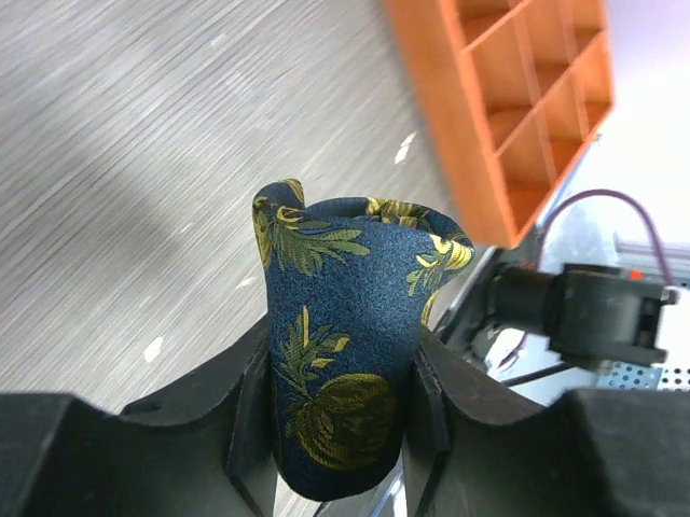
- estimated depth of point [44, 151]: 20.4cm
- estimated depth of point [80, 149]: 21.3cm
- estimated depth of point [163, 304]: 24.9cm
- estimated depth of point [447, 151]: 38.6cm
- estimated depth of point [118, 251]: 23.0cm
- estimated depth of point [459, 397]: 7.6cm
